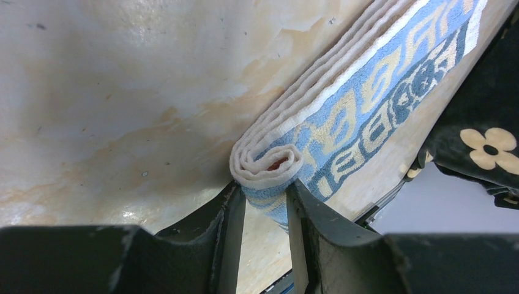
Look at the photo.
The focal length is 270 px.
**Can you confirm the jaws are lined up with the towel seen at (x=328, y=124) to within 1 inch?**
no

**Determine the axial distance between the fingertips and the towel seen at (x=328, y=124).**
approx. 0.023 meters

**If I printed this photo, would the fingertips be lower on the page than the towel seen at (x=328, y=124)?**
yes

